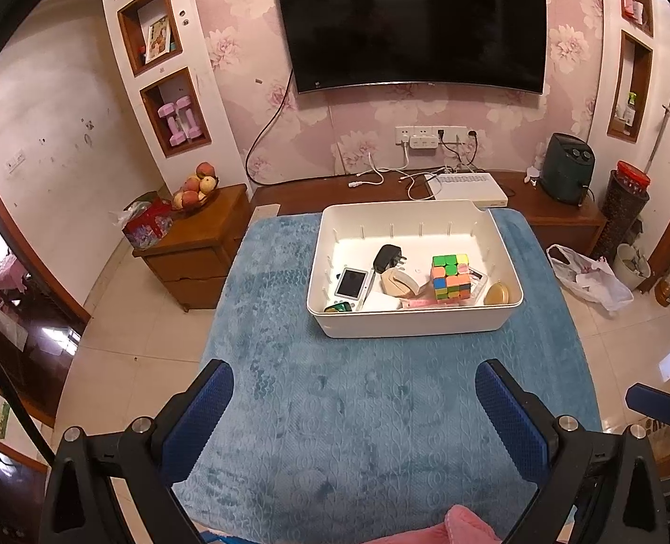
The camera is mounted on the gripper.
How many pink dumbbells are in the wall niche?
Two dumbbells.
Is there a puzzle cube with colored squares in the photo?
Yes, there is.
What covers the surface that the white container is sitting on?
The white container sits on a surface covered with a blue cloth.
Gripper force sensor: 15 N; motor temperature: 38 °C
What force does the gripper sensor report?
The gripper force sensor reports 15 N.
Looking at this photo, what's the depth of the dark screen at (351, 284), in centimeters?
48.1 centimetres
Compute the depth of the white bin at (414, 324) in camera coordinates. Report lengths in centimeters.
39.4 centimetres
